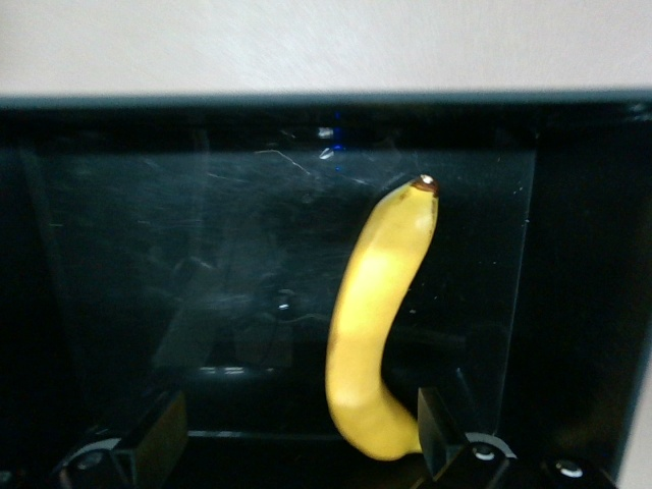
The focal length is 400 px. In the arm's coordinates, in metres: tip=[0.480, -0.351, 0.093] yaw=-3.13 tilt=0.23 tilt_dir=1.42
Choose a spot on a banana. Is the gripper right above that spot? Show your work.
Banana: pixel (372, 326)
Going straight down, the gripper lands at: (318, 296)
Gap right in the picture ≈ 0.033 m
Gap up in the picture ≈ 0.000 m
Picture right, in the arm's axes = (cos(yaw), sin(yaw)) = (cos(-3.13), sin(-3.13)) = (-1.000, -0.012)
Picture up, in the arm's axes = (-sin(yaw), cos(yaw)) = (0.012, -1.000)
Move = gap right × picture right + gap up × picture up = 0.033 × (-1.000, -0.012) + 0.000 × (0.012, -1.000) = (-0.033, 0.000) m
Target = tip + move = (0.480, -0.351) + (-0.033, 0.000) = (0.447, -0.351) m
Length of the move = √((-0.033)² + 0.000²) = 0.033 m
Lined up (within 0.02 m)? 0.033 ≥ 0.02, so no
